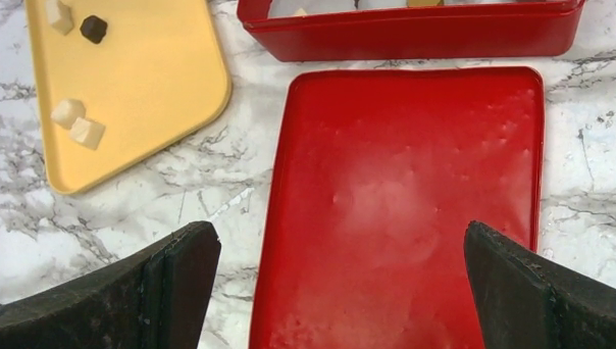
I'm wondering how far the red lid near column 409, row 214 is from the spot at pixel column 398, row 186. Close to 0.023 meters.
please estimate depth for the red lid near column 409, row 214 That's 0.322 meters.
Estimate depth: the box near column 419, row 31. It's roughly 0.306 meters from the lens.
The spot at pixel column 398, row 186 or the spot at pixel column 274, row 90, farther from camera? The spot at pixel column 274, row 90 is the farther one.
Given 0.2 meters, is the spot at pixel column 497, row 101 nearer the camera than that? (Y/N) N
